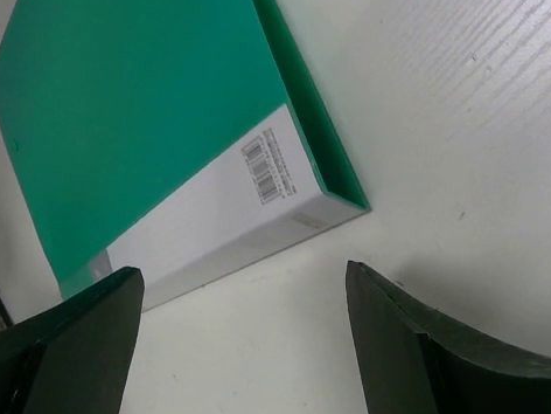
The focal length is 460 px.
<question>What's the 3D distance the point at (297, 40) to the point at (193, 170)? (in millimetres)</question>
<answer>approximately 77 millimetres</answer>
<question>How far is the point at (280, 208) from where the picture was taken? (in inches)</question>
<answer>approximately 7.0 inches</answer>
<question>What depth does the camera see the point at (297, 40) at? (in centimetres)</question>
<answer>approximately 18.6 centimetres</answer>
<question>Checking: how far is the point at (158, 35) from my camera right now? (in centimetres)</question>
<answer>approximately 22.2 centimetres</answer>
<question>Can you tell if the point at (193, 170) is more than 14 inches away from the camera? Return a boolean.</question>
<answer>false</answer>
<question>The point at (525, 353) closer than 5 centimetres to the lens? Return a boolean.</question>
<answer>false</answer>
